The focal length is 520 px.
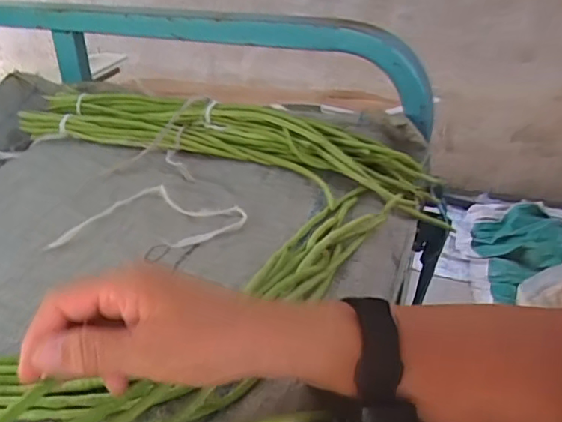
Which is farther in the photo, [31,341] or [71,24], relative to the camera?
[71,24]

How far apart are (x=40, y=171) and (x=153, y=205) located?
17.9 centimetres

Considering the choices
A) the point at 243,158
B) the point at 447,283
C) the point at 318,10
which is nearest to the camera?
the point at 243,158

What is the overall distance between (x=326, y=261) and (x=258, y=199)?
13.2 cm

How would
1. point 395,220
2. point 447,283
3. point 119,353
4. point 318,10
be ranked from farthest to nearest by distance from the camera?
point 318,10 > point 447,283 > point 395,220 > point 119,353

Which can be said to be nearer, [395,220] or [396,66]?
[395,220]

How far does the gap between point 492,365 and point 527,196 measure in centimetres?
196.8

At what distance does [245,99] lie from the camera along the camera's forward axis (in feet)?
2.566

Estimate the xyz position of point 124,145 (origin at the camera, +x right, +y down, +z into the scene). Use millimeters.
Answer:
(-194, -82, 633)

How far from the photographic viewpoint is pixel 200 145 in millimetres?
606

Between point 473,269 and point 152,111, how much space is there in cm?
141.5

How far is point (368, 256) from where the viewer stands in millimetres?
448

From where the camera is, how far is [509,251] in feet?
5.901

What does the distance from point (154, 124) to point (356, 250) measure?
1.040 ft

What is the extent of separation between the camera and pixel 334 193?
52.3cm

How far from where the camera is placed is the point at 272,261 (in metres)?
0.418

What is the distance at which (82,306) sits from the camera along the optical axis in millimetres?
259

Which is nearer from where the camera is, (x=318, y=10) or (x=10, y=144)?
(x=10, y=144)

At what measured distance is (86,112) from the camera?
2.176 ft

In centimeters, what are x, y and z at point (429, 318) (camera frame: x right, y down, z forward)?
(8.9, 6.5, 32.4)

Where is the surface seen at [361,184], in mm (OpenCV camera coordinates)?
(78, -27, 526)

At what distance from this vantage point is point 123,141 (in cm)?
63.6

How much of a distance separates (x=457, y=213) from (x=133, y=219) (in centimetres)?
173.1
